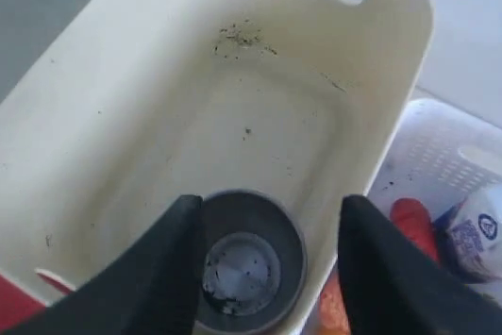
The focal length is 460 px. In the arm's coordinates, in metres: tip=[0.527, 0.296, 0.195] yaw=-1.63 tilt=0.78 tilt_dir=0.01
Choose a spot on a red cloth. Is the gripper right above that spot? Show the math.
Red cloth: pixel (0, 306)
Spot straight below the gripper: (281, 275)
Offset right in the picture ~ -0.188 m
Offset up in the picture ~ -0.020 m
Picture right, in the arm's axes = (cos(yaw), sin(yaw)) = (cos(-1.63), sin(-1.63)) = (-0.059, -0.998)
Picture up, in the arm's axes = (-sin(yaw), cos(yaw)) = (0.998, -0.059)
Move = offset right * picture right + offset up * picture up = -0.188 * (-0.059, -0.998) + (-0.020) * (0.998, -0.059) = (-0.009, 0.189) m
New position = tip + move = (0.527, 0.296) + (-0.009, 0.189) = (0.518, 0.485) m
Distance to move = sqrt((-0.009)**2 + 0.189**2) = 0.189 m
Lined up (within 0.02 m)? 0.189 >= 0.02, so no
